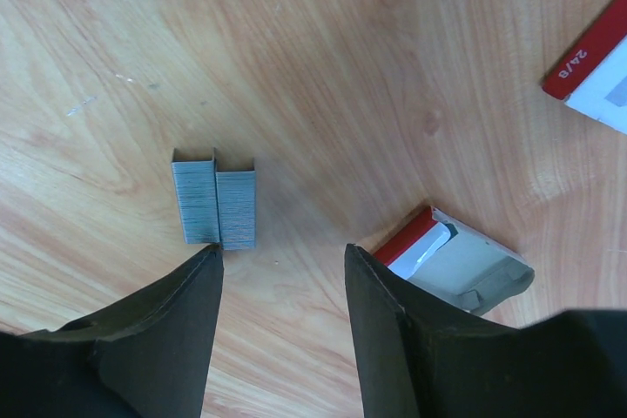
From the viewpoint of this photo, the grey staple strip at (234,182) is 12 centimeters away.
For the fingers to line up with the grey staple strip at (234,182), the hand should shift 1 centimeter to the left.
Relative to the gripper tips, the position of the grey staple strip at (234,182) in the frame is higher.
